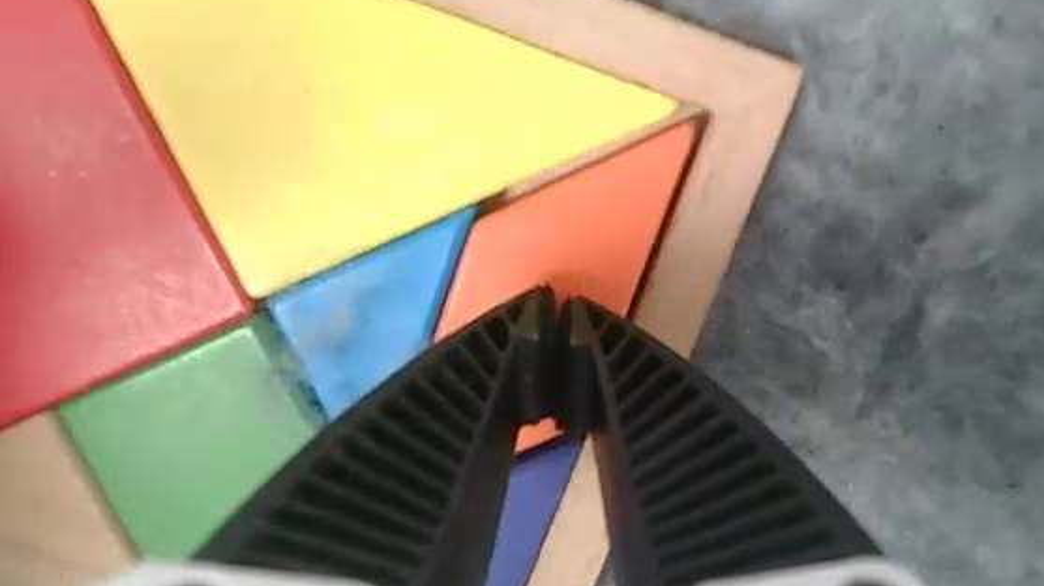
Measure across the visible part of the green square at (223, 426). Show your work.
Actual span: about 3.6 cm
Endpoints: (104, 490), (302, 384)
Apparent span = sqrt((302 - 104)^2 + (490 - 384)^2) = 225 px
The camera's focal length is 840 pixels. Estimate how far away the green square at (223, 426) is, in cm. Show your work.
Depth = focal length * actual span / apparent span = 840 * 3.6 / 225 = 13.4 cm
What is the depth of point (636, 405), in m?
0.10
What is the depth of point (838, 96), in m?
0.13
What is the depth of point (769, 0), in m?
0.12
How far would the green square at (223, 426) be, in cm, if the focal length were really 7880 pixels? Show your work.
Depth = focal length * actual span / apparent span = 7880 * 3.6 / 225 = 126.1 cm
